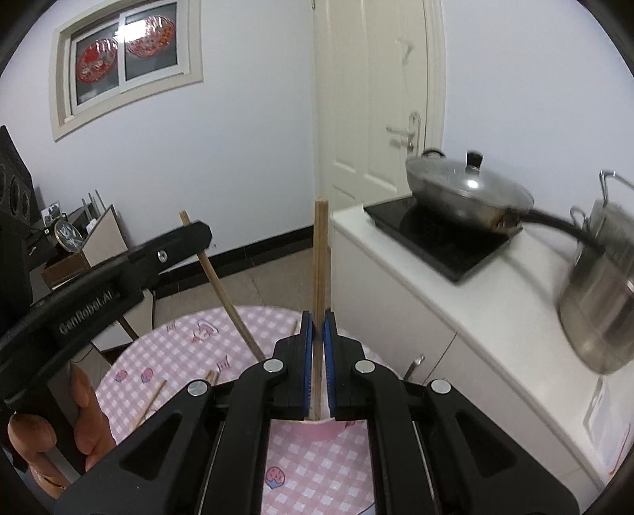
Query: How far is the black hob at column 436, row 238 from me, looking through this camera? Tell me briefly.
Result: The black hob at column 436, row 238 sits about 17.2 inches away.
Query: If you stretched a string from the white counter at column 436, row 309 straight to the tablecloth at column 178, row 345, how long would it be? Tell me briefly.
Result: Close to 17.8 inches.
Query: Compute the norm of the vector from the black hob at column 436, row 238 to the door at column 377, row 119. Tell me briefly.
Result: 30.9 inches
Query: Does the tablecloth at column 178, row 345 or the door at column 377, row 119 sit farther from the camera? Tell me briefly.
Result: The door is the farther one.
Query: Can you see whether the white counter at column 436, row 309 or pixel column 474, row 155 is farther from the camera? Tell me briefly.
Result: Pixel column 474, row 155, it's more distant.
